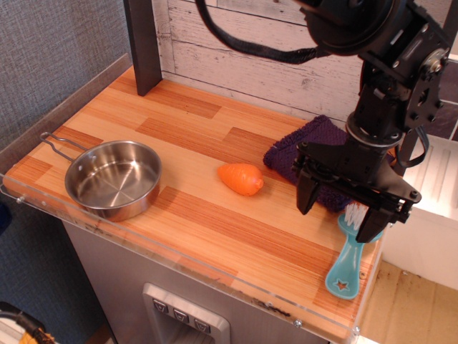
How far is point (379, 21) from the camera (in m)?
0.20
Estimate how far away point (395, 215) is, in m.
0.35
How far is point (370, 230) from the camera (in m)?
0.36
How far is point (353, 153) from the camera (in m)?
0.33
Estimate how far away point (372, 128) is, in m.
0.30
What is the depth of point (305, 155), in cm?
36.5
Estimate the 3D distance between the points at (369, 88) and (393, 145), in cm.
4.5
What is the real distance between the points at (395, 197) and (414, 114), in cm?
8.2
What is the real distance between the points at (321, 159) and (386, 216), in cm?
6.7
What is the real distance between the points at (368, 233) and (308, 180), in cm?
6.6
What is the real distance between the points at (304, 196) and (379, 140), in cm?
9.5
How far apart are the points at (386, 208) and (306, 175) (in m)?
0.07
